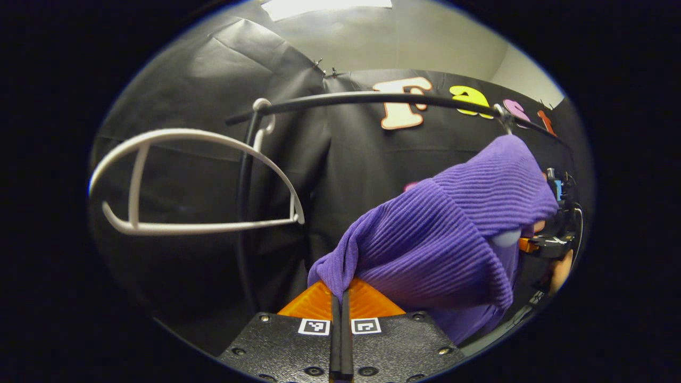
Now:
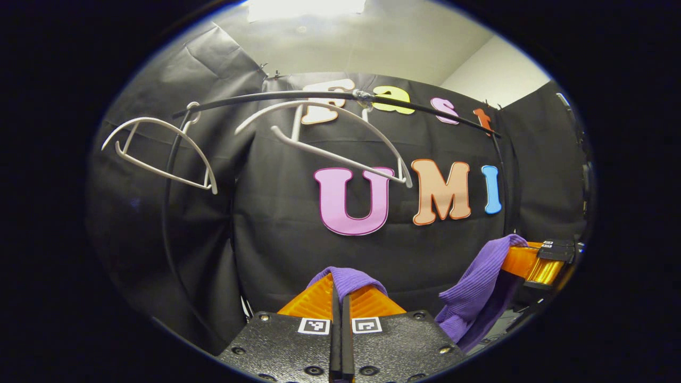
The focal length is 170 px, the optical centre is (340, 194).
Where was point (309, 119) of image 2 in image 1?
[390, 123]
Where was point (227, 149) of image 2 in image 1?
[301, 161]
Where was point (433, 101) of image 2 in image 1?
[505, 103]
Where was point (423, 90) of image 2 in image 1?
[493, 91]
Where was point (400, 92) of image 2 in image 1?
[476, 93]
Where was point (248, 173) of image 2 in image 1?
[327, 189]
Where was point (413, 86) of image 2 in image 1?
[483, 86]
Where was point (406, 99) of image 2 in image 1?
[484, 101]
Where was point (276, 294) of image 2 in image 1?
hidden
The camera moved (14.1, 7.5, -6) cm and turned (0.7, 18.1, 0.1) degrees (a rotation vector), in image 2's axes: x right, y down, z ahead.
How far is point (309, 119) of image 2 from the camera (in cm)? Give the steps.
Match in image 1: (390, 123)
Lens distortion: too large to triangulate
Depth by eye ≈ 67.6 cm
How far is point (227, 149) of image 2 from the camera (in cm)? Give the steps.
Match in image 1: (301, 161)
Lens distortion: too large to triangulate
Depth by eye ≈ 49.0 cm
